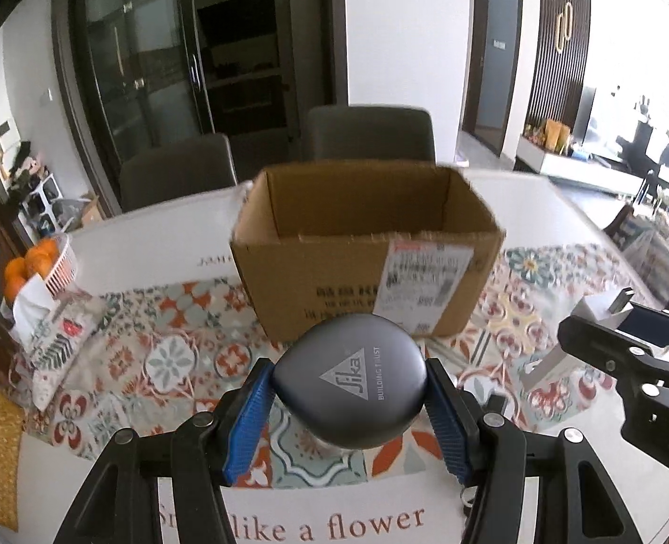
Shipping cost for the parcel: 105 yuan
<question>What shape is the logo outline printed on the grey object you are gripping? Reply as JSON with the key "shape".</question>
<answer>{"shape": "triangle"}</answer>
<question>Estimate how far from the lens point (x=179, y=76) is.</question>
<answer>Its depth is about 112.6 centimetres.</answer>
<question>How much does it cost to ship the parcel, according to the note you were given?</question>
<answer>Shipping the parcel costs 105 yuan.</answer>
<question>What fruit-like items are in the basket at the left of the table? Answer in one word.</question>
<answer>Oranges</answer>
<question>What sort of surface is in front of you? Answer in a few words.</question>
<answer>A white table with a patterned covering</answer>
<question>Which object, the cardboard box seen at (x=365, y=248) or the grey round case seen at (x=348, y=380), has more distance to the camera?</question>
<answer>That would be the cardboard box.</answer>
